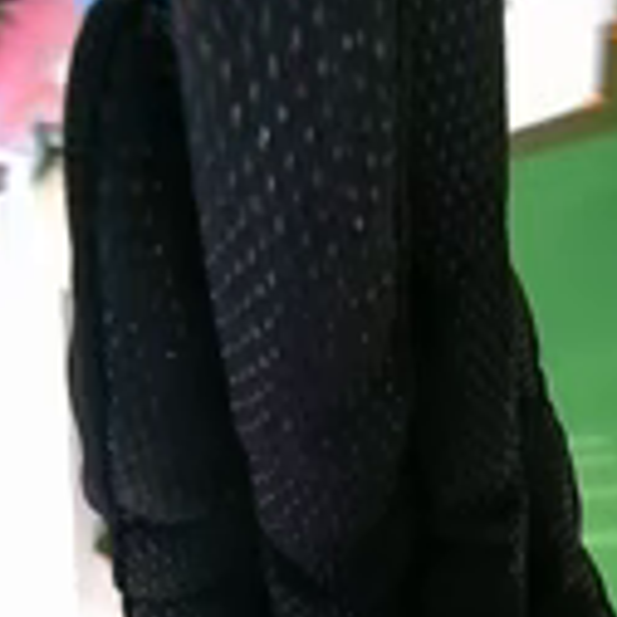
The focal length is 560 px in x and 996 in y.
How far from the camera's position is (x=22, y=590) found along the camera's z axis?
117.39 inches

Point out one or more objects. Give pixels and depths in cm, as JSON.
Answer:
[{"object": "pink flower", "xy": [7, 56], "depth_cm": 17.4}]

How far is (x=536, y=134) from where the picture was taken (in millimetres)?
332

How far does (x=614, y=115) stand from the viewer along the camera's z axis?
0.317 metres

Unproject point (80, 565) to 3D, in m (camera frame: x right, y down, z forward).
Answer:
(-1.125, 0.732, 2.940)

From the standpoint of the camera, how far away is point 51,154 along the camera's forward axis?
0.277m

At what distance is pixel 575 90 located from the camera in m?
0.282

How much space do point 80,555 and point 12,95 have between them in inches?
120.10

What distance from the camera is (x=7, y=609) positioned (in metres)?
3.002

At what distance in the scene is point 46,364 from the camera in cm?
298.9

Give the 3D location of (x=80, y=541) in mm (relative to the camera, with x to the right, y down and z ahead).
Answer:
(-1128, 664, 2952)

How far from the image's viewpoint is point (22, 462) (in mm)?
3009
